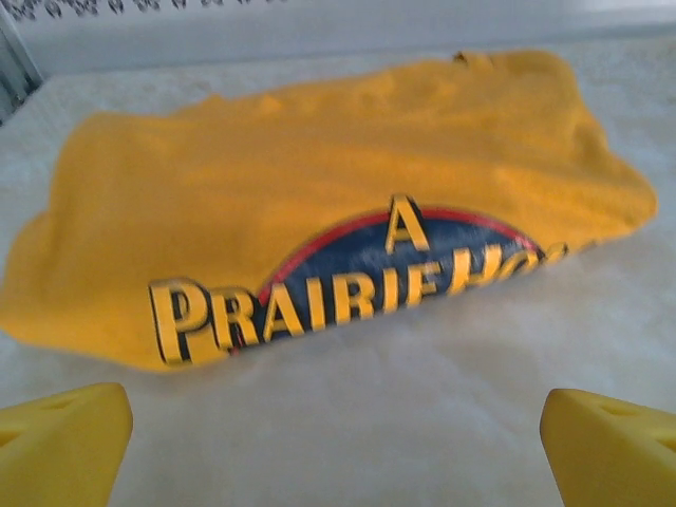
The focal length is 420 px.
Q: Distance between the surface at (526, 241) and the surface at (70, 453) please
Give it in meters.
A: 0.16 m
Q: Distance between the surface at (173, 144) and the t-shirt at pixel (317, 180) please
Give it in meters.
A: 0.08 m
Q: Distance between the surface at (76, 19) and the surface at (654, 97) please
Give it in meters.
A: 0.50 m
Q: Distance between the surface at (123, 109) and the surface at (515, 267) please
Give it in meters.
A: 0.32 m
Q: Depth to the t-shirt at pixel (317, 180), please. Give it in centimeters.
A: 18 cm
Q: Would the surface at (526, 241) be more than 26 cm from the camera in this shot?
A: no
